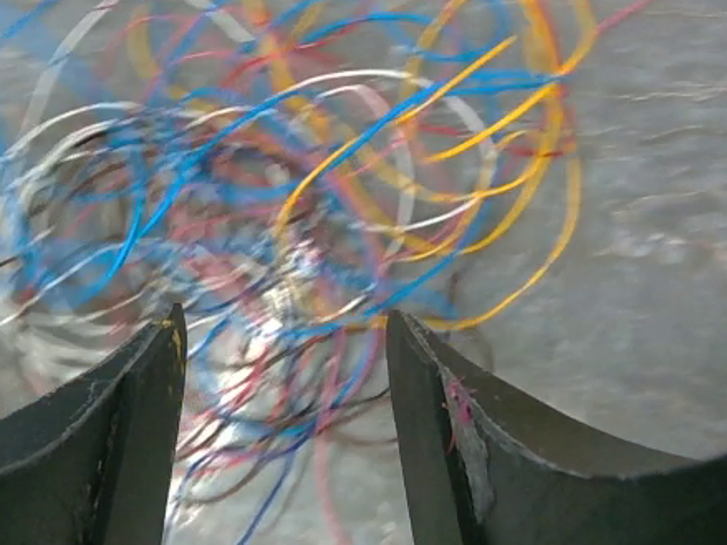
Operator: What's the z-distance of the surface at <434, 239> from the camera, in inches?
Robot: Approximately 10.6 in.
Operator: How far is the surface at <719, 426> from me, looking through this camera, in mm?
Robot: Approximately 250 mm.
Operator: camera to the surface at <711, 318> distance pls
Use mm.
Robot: Approximately 253 mm.
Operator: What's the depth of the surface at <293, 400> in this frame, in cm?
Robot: Approximately 27.3 cm.
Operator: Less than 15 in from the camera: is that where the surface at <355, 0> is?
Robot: Yep.
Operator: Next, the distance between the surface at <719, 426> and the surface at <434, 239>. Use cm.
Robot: Approximately 12.3 cm.
